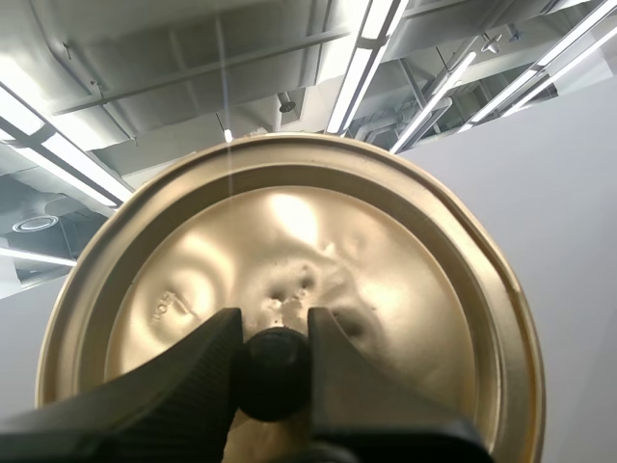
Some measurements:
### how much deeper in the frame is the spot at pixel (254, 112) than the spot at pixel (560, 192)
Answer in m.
Approx. 1.88 m.

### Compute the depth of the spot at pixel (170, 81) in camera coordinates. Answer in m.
Approx. 1.75 m.

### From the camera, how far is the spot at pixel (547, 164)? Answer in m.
Approx. 0.60 m.

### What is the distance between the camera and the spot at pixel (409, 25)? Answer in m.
Approx. 2.01 m.

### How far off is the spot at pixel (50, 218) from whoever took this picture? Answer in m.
Approx. 2.42 m.

